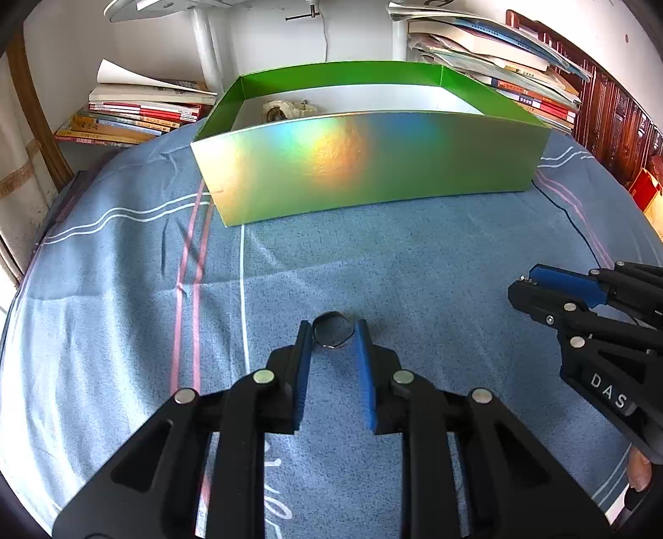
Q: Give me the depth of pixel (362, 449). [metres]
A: Around 0.097 metres.
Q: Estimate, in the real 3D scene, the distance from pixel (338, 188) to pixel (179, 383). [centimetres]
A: It's about 15.5 centimetres.
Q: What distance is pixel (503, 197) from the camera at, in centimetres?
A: It's about 18.8 centimetres away.
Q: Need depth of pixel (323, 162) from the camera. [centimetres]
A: The camera is 14.8 centimetres from pixel (323, 162).
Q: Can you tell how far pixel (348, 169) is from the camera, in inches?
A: Roughly 6.1 inches.
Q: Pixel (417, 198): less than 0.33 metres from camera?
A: yep
